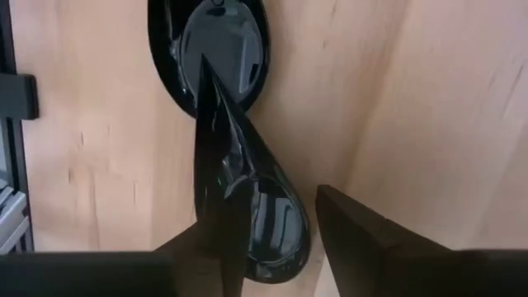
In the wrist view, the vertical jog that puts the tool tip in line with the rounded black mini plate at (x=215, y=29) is 6 cm up.
